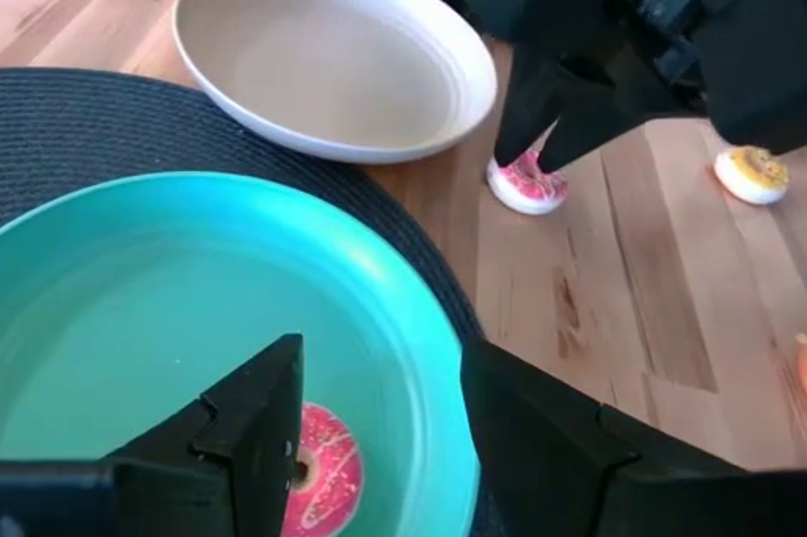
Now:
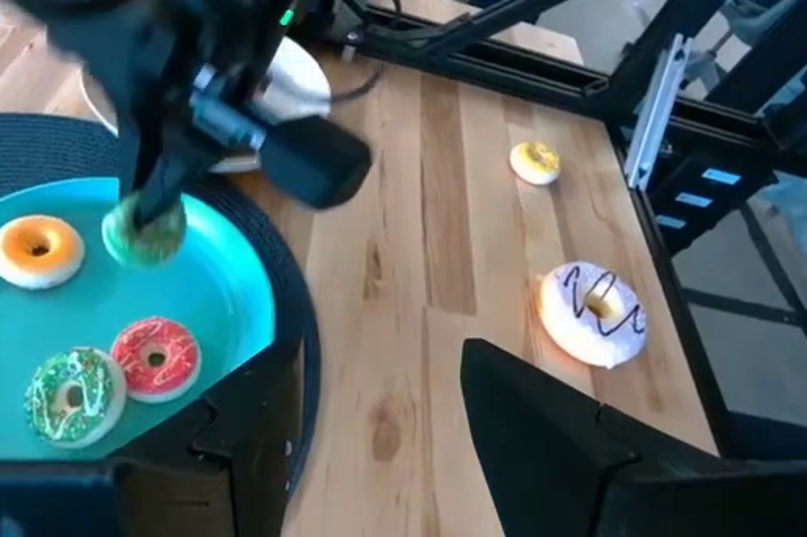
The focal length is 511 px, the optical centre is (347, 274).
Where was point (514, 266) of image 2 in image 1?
[750, 317]
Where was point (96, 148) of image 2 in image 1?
[187, 121]
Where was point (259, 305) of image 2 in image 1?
[434, 369]
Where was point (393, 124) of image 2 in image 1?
hidden
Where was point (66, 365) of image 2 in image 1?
hidden
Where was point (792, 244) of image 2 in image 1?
out of view
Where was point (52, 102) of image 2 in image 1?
[133, 59]
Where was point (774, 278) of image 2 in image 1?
out of view
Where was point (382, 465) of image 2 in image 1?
out of view
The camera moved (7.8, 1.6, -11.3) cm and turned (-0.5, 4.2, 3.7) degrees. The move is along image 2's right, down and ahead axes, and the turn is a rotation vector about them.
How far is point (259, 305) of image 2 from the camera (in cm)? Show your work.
In image 1: (434, 369)
Lens distortion: small
With the camera's turn undone = (434, 369) rotated by (0.5, -4.2, -3.7) degrees = (401, 359)
Parallax in x = 401 - 259 = 142 px
Pixels from centre = 401 - 347 = 54 px
Depth = (focal length * move right - pixels from centre * move ahead) / parallax = (511 * 7.8 - 54 * (-11.3)) / 142 = (3985.8 - (-610.2)) / 142 = 4596 / 142 = 32.4 cm
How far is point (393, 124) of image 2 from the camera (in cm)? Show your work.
In image 1: hidden, so can't triangulate
Depth by eye ≈ 50.0 cm
